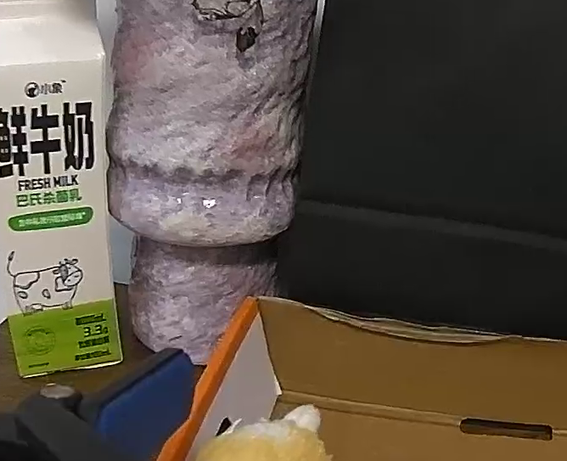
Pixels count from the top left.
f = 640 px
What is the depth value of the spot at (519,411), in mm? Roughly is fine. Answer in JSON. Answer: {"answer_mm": 359}
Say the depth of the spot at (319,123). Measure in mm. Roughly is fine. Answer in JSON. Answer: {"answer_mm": 344}
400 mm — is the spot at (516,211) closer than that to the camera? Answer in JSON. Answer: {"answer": true}
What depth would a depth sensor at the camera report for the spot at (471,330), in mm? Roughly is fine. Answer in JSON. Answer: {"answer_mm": 349}
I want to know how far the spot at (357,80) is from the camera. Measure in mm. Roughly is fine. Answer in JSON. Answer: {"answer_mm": 332}
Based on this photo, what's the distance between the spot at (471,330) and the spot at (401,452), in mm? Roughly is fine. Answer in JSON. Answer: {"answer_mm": 82}
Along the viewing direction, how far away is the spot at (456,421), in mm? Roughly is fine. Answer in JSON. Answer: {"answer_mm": 369}
